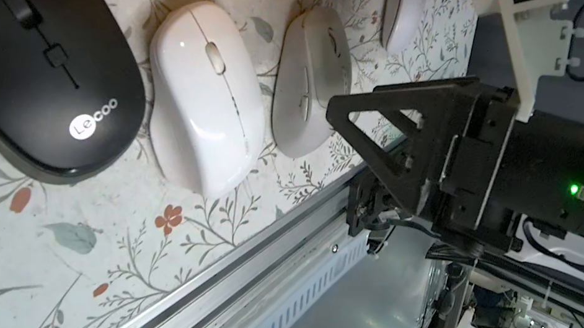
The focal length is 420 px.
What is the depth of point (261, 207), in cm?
31.8
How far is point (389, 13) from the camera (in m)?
0.386
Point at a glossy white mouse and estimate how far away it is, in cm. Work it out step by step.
Position in the image: (208, 108)
Endpoints: (207, 1), (207, 196)
Span in pixels = 196 - 1 = 195 px
True span ~ 9.9 cm
Distance = focal length * true span / span in pixels = 420 * 9.9 / 195 = 21.3 cm
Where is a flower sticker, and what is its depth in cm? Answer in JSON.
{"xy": [167, 221], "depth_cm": 24.4}
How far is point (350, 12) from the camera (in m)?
0.346
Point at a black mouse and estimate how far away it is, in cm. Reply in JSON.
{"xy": [10, 12], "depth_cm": 13.5}
